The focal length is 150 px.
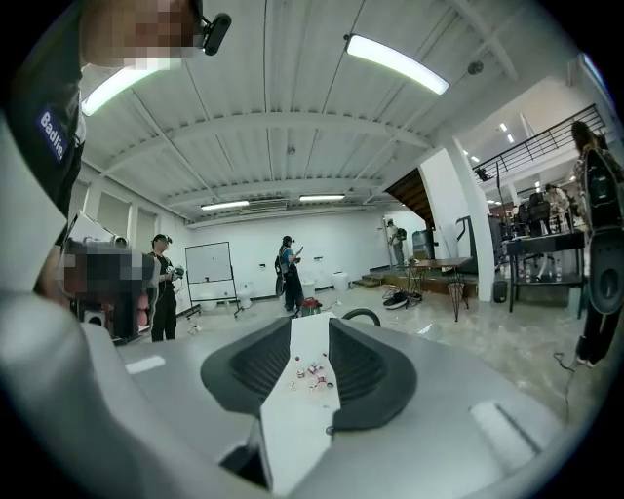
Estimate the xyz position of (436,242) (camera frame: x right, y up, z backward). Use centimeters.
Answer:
(327.1, 11.8, -316.6)

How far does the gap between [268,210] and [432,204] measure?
13.772ft

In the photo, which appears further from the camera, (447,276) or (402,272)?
(402,272)

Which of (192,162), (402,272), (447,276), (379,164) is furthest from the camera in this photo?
(402,272)

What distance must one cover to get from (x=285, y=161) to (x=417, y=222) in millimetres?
6105

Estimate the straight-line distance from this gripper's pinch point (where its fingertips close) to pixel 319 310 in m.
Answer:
2.41

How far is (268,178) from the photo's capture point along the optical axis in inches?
123.95

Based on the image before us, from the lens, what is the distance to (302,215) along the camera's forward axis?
495.5 cm

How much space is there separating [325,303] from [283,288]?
41.98 inches

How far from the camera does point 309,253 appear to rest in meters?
4.91

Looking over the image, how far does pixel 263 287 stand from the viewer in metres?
4.59

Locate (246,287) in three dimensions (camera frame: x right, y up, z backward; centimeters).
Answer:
(-189.8, -122.2, -408.7)

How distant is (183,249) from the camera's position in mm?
3734

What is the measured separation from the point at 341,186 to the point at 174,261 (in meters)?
4.98

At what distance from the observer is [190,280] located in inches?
124.20

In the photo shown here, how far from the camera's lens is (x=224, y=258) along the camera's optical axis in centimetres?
333.1

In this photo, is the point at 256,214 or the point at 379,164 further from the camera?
the point at 256,214

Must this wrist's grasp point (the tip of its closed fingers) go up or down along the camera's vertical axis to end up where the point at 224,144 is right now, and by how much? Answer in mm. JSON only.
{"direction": "up", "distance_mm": 1655}

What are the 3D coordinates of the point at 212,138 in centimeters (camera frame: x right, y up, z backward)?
(-145.5, 159.8, -165.6)

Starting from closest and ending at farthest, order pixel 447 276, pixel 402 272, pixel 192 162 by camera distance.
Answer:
pixel 192 162
pixel 447 276
pixel 402 272

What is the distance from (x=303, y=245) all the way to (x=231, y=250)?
2.39 metres

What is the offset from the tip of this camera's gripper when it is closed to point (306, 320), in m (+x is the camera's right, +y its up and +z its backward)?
(-0.028, -0.620, -1.165)

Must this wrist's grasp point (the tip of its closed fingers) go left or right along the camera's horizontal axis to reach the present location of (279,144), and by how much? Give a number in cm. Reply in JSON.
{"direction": "left", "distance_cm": 51.0}

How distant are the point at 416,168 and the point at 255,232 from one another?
16.183ft

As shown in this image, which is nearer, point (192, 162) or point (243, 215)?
point (192, 162)

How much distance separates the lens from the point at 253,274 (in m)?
4.57

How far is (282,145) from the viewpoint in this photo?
2.18 metres
